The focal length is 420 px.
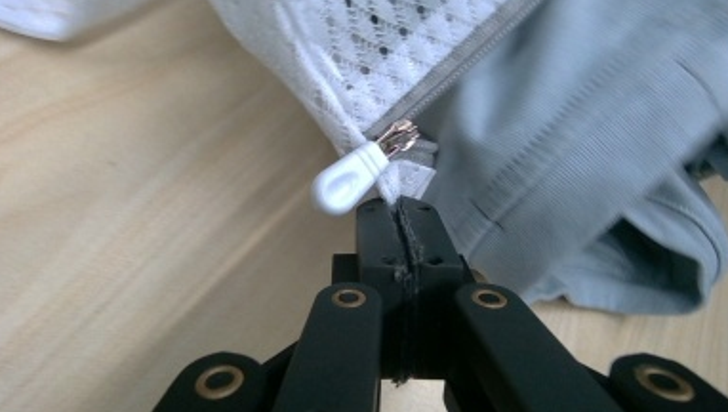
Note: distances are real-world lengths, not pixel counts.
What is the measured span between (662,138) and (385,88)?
7.5cm

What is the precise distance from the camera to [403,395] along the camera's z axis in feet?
0.418

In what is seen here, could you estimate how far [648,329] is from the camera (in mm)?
172

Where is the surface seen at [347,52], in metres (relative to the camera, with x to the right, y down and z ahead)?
(-0.003, -0.031, 0.083)

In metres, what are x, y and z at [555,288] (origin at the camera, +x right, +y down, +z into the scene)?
(0.073, 0.032, 0.159)

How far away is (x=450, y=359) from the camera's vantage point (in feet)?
0.241

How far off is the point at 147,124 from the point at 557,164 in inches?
4.99

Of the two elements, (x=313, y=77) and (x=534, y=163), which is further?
(x=534, y=163)

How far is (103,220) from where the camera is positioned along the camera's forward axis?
0.120 meters

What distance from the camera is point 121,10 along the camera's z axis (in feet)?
0.498

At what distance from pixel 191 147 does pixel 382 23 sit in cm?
8.4

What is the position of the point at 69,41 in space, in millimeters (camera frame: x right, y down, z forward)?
(-102, -57, 140)

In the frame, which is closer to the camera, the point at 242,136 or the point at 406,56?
the point at 406,56

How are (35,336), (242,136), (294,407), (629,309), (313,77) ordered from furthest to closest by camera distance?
(629,309) > (242,136) > (35,336) > (313,77) > (294,407)

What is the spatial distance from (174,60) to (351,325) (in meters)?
0.133

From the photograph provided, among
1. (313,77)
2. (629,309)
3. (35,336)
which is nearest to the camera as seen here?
(313,77)

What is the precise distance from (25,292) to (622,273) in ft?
0.682

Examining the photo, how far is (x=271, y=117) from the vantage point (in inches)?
6.06

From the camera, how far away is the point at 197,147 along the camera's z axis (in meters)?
0.139

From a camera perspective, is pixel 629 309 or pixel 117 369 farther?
pixel 629 309

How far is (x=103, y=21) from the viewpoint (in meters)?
0.147

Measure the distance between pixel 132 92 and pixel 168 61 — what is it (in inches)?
0.73

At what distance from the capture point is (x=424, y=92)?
3.44 inches
